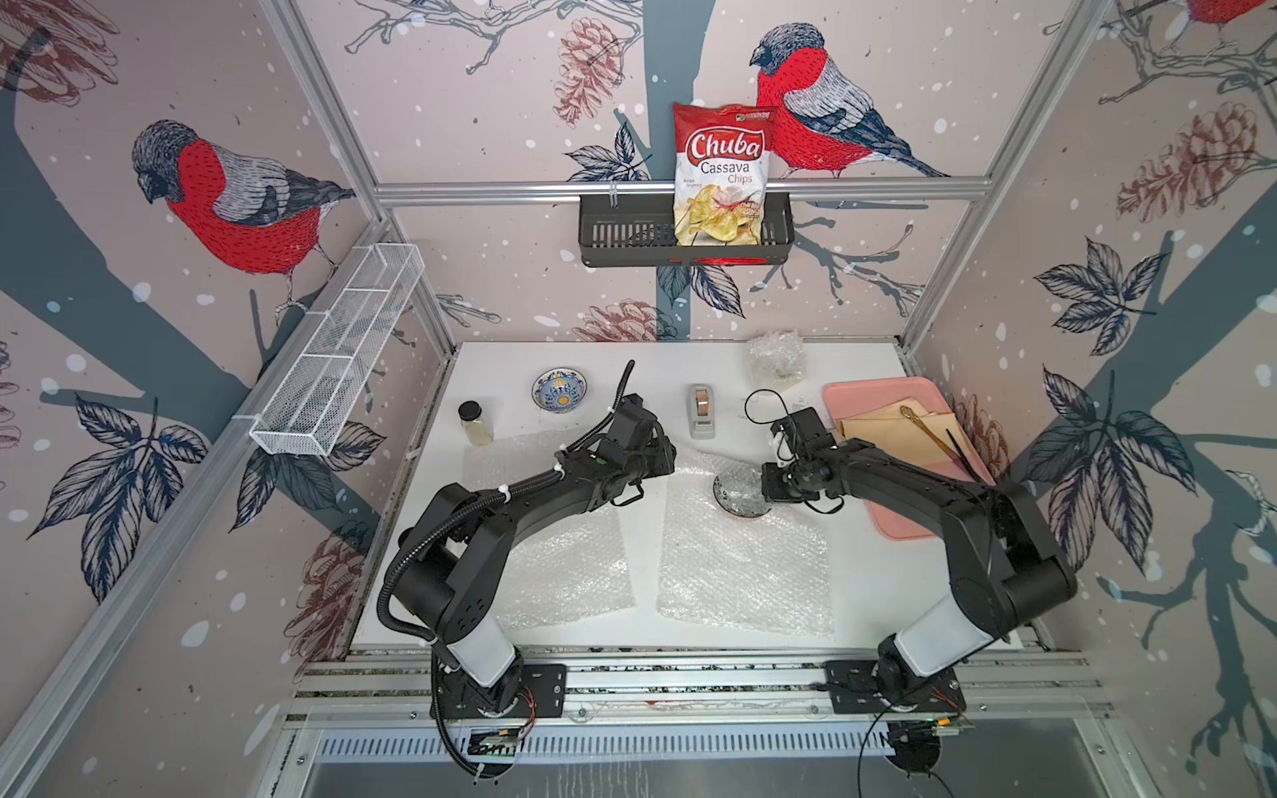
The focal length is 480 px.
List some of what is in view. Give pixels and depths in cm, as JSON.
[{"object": "blue yellow patterned bowl", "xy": [557, 390], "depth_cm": 111.8}, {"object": "glass jar black lid", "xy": [479, 433], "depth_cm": 101.3}, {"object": "gold spoon", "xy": [904, 409], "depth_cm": 108.3}]
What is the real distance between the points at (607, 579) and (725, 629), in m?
0.216
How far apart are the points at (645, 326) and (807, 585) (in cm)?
70.2
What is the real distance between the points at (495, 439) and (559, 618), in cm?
41.5
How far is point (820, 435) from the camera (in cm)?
75.4
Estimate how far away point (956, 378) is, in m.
1.105
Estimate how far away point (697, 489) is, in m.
0.959
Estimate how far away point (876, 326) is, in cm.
123.1
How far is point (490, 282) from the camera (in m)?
1.133
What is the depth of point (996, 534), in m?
0.516
